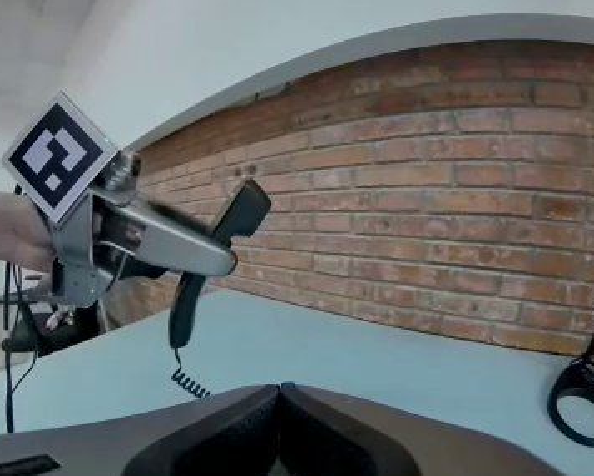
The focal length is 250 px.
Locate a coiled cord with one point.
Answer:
(182, 376)

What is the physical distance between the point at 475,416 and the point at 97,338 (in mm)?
893

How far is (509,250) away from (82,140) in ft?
2.221

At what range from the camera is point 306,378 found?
0.438 m

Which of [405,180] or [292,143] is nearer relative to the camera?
[405,180]

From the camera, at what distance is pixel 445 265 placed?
53.3 cm

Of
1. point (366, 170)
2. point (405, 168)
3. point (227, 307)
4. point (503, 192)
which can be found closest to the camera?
point (503, 192)

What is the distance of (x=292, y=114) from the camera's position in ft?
2.294

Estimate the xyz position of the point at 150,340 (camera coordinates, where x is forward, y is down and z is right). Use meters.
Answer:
(0.569, 0.265, -0.387)

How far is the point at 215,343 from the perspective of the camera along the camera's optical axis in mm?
566

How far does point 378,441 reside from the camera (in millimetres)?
57

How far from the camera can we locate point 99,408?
0.315 meters

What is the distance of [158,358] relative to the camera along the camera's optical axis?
1.608ft

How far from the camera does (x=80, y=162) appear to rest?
126 mm

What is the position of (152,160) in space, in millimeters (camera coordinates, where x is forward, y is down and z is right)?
(1169, -413, -737)

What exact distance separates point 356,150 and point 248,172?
0.370 m

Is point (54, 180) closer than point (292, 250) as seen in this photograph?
Yes

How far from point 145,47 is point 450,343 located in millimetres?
1537
